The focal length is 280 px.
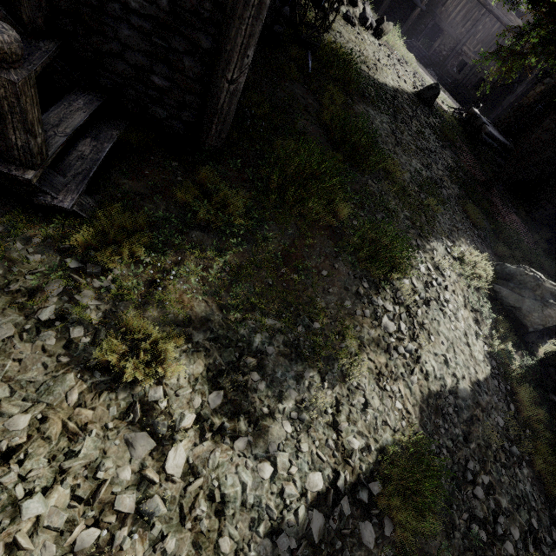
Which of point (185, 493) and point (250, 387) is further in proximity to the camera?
point (250, 387)

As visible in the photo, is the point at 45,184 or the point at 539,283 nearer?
the point at 45,184

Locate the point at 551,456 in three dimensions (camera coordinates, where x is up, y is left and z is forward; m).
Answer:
(-3.50, -5.36, 5.45)

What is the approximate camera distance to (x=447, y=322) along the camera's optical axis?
5.91 m

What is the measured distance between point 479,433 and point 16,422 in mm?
6512

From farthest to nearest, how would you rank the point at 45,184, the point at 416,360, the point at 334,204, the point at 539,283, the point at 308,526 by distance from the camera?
the point at 539,283 > the point at 334,204 > the point at 416,360 > the point at 45,184 > the point at 308,526

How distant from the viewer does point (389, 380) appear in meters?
4.52

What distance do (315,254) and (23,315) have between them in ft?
13.1

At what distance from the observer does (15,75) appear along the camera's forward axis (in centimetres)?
244

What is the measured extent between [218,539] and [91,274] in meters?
3.17

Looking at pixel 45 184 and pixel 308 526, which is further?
pixel 45 184

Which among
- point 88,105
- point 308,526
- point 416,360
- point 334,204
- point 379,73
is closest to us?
point 308,526

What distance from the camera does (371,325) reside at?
482 cm

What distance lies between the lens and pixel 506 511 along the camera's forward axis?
14.5 ft

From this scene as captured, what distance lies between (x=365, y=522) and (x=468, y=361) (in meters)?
3.82

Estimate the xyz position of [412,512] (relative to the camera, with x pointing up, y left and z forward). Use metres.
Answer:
(-2.99, -1.71, 3.55)

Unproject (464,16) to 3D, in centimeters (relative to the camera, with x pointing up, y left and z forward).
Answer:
(2155, -1533, 2288)

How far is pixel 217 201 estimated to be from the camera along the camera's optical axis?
470 cm

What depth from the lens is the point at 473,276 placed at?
7.40 m

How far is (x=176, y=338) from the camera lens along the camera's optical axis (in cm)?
348

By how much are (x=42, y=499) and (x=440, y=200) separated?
1064 centimetres

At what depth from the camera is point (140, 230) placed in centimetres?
397

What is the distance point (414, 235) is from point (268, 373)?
5296mm
